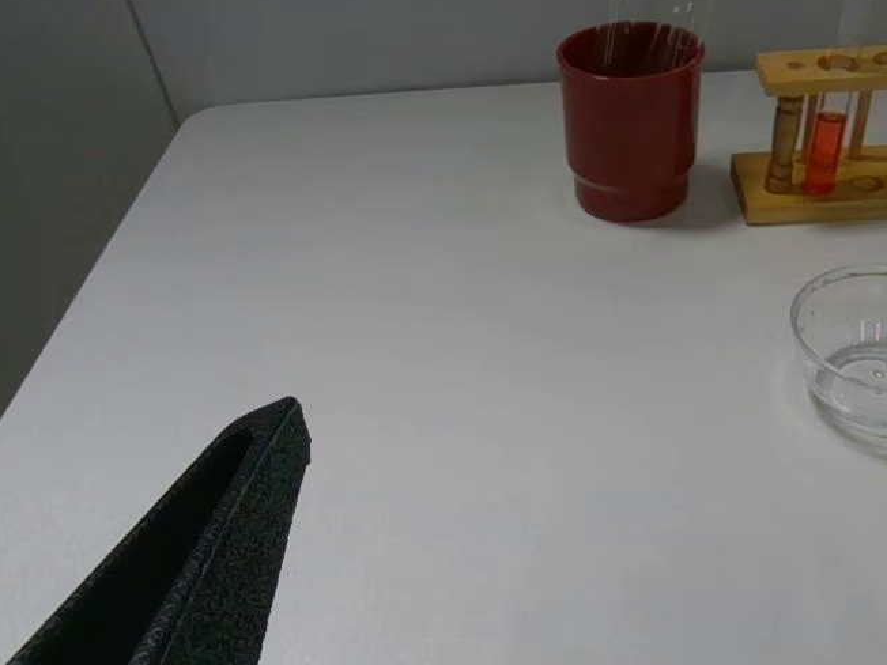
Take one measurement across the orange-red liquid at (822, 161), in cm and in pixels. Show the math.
Actual size ~ 4.5 cm
Opposite edges: (818, 193), (830, 111)
Apparent size = sqrt((830 - 818)**2 + (193 - 111)**2) = 83 px
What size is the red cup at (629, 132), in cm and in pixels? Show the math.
Actual size ~ 11.3 cm
Opposite edges: (629, 23), (629, 220)
Apparent size = 220 - 23 = 197 px
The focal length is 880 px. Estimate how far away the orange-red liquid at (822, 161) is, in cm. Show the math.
Distance = focal length * actual size / apparent size = 880 * 4.5 / 83 = 47.7 cm
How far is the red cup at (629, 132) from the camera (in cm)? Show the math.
Distance = focal length * actual size / apparent size = 880 * 11.3 / 197 = 50.5 cm
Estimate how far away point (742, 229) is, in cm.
50.9
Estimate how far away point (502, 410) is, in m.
0.42
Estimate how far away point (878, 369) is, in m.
0.42
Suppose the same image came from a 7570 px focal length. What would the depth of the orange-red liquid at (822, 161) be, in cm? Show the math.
Distance = focal length * actual size / apparent size = 7570 * 4.5 / 83 = 410.4 cm
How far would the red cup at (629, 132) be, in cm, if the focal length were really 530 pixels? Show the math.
Distance = focal length * actual size / apparent size = 530 * 11.3 / 197 = 30.4 cm
